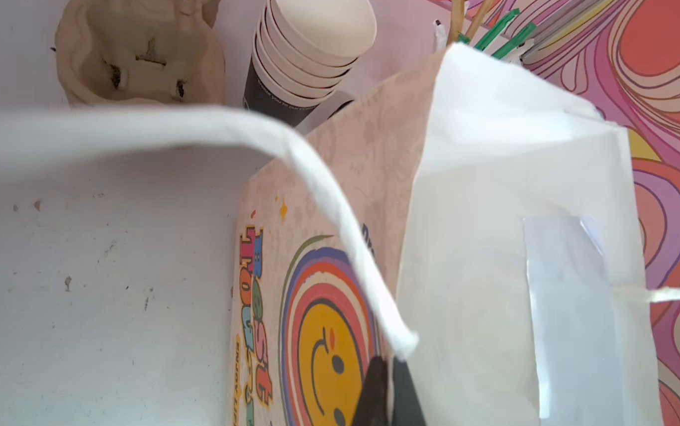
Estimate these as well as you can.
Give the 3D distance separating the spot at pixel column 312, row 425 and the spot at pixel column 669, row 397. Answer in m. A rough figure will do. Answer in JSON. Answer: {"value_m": 0.78}
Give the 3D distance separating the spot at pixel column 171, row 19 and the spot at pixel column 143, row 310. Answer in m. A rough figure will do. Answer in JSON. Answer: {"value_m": 0.23}
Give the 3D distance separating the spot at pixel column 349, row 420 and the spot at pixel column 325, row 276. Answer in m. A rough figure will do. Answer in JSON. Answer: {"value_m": 0.05}
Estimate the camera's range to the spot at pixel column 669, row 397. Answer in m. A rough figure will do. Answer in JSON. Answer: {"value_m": 0.56}
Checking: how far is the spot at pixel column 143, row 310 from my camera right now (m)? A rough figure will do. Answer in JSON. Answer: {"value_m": 0.32}
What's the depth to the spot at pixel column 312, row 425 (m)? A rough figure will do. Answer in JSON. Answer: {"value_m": 0.14}
